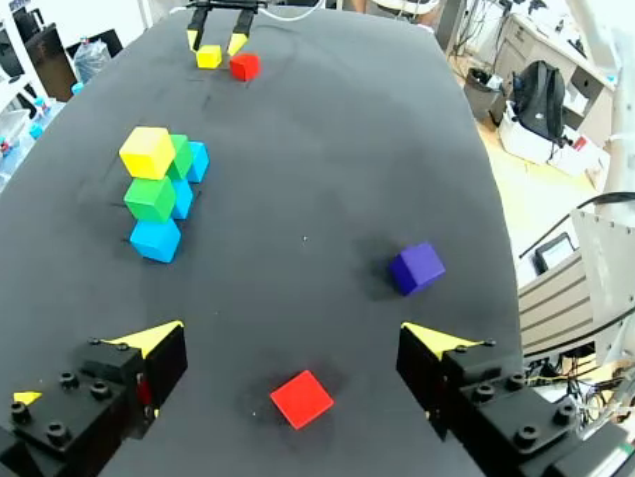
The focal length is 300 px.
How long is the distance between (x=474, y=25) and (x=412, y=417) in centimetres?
281.2

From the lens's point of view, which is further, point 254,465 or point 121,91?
point 121,91

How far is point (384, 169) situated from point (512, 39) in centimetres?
195.6

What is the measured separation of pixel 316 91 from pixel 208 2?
0.826 ft

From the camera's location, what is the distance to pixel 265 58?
16.28 inches

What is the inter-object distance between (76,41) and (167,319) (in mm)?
2396

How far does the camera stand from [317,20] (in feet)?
1.704

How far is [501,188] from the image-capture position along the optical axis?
1363 mm

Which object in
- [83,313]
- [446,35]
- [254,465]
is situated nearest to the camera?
[254,465]

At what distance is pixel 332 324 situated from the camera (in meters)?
0.225

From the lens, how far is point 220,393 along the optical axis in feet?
0.621

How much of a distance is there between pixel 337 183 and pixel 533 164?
6.236 feet

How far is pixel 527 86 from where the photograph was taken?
1.204 m

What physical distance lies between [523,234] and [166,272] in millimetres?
1550

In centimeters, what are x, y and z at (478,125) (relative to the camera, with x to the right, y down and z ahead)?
(106.4, -70.5, 161.1)

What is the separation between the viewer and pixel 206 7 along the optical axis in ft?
1.142

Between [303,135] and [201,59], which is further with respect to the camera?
[201,59]

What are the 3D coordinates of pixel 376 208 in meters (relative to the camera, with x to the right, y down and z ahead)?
(0.057, -0.029, 0.282)

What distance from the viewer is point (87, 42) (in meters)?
1.203

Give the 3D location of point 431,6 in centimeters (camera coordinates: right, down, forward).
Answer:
(84.0, -157.5, 146.5)

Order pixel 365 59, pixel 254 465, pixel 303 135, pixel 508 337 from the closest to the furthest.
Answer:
pixel 254 465 < pixel 508 337 < pixel 303 135 < pixel 365 59

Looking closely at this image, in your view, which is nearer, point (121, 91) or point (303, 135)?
point (303, 135)

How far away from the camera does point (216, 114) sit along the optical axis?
1.092 feet
